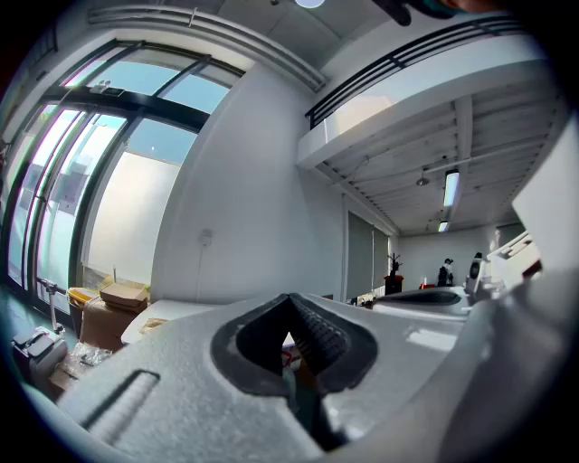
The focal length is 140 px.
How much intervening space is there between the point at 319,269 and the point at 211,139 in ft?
6.211

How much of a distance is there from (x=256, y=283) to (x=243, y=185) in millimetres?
916

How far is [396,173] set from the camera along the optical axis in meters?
1.765

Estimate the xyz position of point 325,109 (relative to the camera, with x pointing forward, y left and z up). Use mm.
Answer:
(1679, -575, 1856)

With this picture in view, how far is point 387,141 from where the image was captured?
1292mm

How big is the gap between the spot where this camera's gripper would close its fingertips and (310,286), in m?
1.612

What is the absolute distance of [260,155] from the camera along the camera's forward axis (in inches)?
53.34

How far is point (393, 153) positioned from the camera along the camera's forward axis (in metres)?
1.428

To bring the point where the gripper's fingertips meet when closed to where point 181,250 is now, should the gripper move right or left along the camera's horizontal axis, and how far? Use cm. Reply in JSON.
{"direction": "left", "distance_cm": 80.6}

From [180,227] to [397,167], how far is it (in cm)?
276.5

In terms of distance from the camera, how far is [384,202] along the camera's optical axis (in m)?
2.763

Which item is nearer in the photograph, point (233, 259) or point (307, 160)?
point (233, 259)

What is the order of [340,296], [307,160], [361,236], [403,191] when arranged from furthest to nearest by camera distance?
[361,236] > [403,191] > [340,296] > [307,160]

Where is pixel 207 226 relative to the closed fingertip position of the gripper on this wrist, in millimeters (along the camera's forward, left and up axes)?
(891, 652, 75)

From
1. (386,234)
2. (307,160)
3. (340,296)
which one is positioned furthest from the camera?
(386,234)

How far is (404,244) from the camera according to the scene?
4439 mm

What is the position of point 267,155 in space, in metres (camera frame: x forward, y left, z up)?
(1.412, 0.233, 0.833)

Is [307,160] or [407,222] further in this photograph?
[407,222]

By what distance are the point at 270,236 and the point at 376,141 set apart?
171.9 cm

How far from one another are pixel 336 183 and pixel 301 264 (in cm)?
135.4

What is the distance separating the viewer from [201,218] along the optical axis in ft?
3.208

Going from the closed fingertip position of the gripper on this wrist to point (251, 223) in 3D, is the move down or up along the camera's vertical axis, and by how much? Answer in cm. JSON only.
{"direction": "up", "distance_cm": 10.3}

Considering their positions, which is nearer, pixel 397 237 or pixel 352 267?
pixel 352 267

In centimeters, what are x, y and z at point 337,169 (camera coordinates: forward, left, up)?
(199.2, -78.8, 94.7)

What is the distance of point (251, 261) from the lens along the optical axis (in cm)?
118.7

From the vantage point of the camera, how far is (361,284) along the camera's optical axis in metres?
2.710

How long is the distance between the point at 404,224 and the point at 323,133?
4.585 metres
